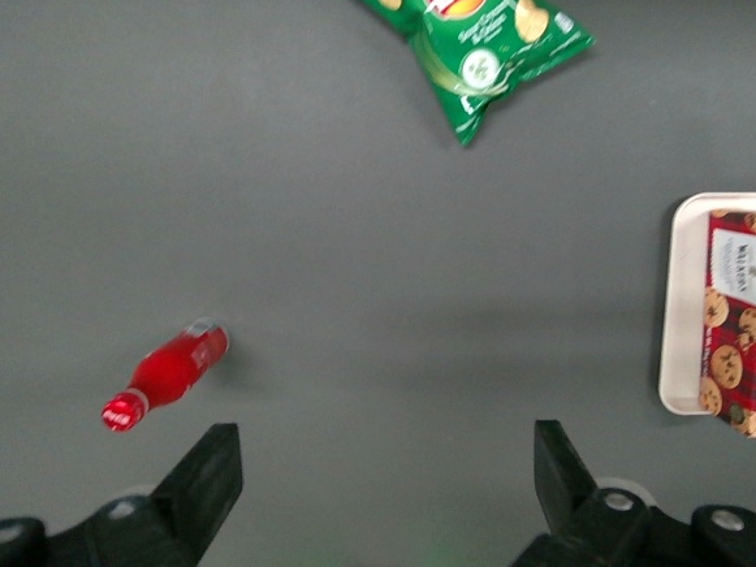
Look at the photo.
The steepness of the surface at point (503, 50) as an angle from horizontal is 16 deg.
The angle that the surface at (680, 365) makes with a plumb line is 89 deg.
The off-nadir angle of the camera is 12 deg.
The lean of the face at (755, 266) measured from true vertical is 2 deg.
